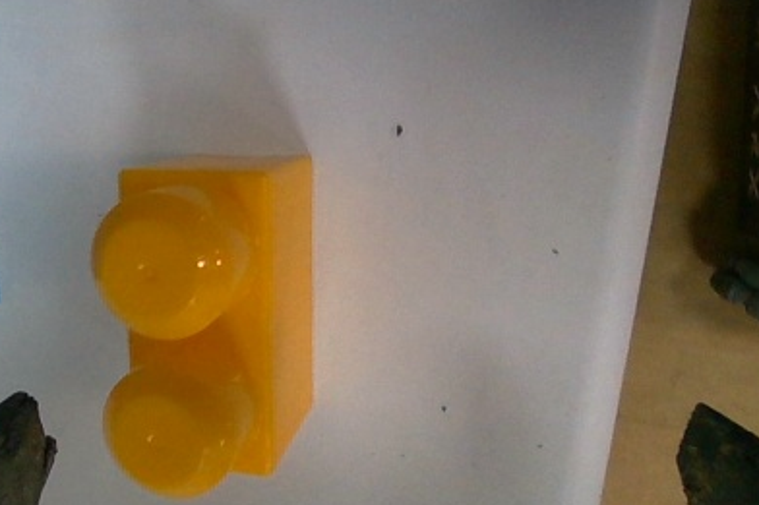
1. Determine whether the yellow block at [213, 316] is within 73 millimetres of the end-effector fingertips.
Yes
